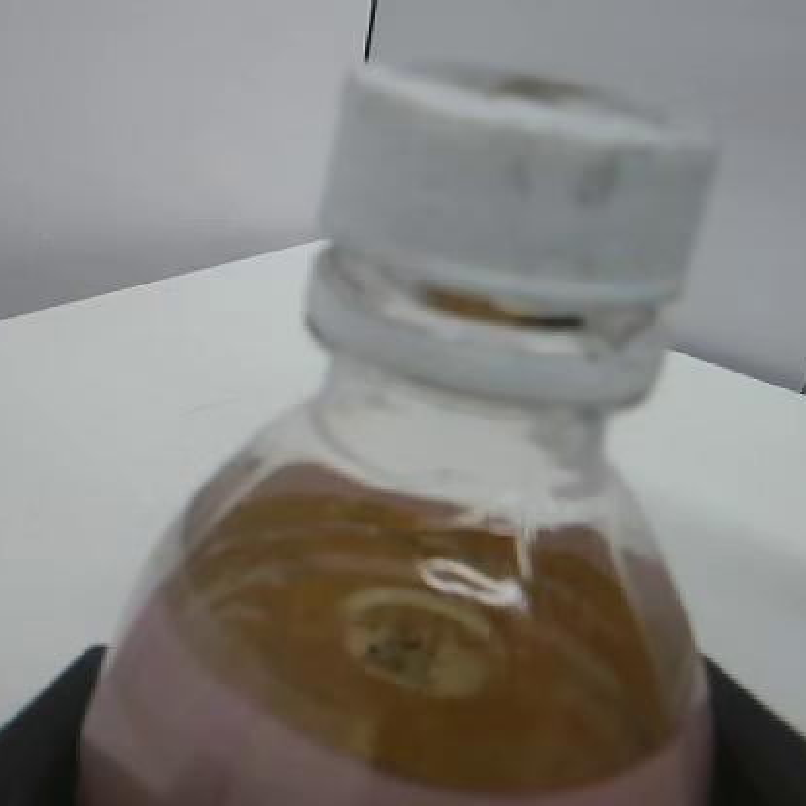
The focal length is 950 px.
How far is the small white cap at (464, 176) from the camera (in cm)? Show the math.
Actual size ≈ 28.9 cm
Edge pixels: (335, 147), (695, 228)
Size in pixels = √((695 - 335)² + (228 - 147)²) = 369 px
Distance = focal length · actual size / size in pixels = 950 · 28.9 / 369 = 74.4 cm
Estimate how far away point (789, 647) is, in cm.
39.6
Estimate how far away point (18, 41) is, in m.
0.572
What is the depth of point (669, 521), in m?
0.474
